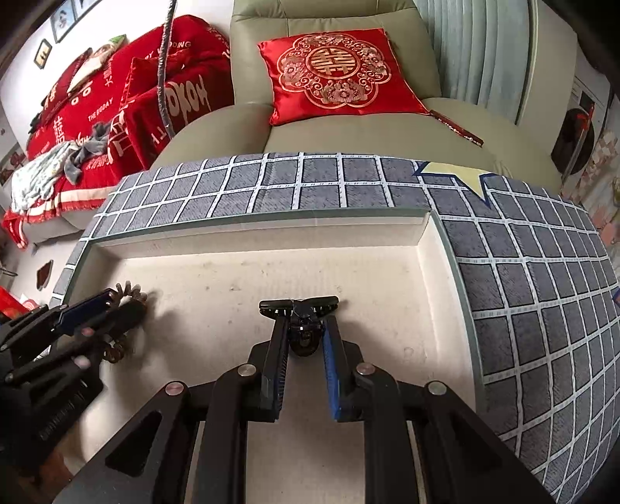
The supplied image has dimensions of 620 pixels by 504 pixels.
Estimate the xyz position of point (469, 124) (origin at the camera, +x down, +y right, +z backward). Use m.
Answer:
(-0.356, 0.421, -0.416)

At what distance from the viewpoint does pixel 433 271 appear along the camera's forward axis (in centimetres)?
13.0

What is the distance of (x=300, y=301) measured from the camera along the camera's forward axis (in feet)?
0.421

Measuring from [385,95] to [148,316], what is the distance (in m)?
0.657

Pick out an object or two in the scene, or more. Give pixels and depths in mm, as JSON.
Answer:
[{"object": "black clip", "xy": [300, 310], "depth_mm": 122}]

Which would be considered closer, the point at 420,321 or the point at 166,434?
the point at 166,434

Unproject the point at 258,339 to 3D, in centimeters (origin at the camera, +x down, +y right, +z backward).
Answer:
(4.3, -2.6, -13.2)

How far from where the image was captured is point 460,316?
0.098 meters

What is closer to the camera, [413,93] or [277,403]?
[277,403]

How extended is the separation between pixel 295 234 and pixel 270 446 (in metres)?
0.127

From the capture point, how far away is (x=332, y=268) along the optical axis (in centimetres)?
15.2

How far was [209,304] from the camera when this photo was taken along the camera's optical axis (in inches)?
5.79

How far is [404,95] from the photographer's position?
471 mm

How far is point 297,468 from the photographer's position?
9.0 centimetres

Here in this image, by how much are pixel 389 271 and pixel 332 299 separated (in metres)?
0.045

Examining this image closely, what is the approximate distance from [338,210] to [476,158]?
41.7cm

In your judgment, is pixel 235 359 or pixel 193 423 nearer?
pixel 193 423

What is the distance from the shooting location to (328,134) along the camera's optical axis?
44.7 cm
